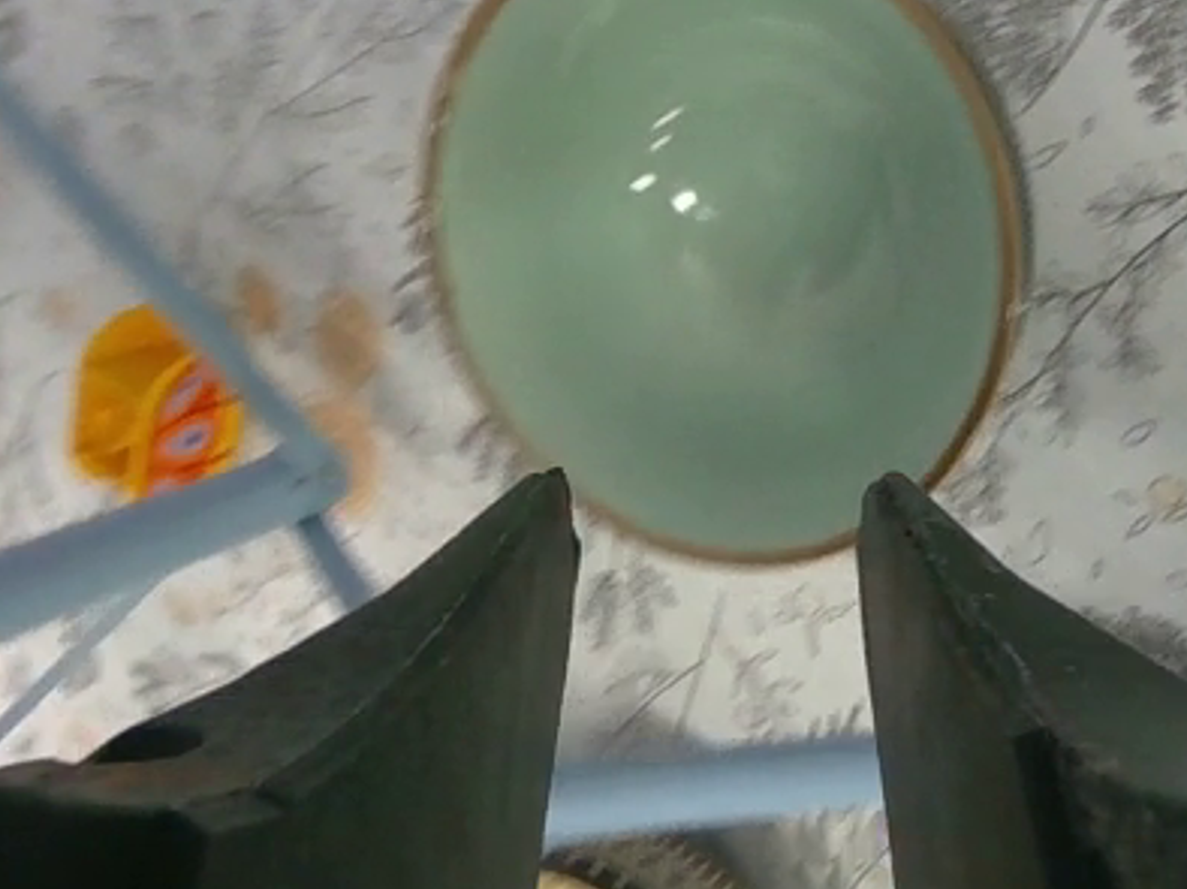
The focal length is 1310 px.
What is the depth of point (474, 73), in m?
0.242
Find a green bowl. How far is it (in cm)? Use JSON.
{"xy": [721, 224], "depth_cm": 26.7}
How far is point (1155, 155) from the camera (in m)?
0.267
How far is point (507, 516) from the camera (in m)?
0.125
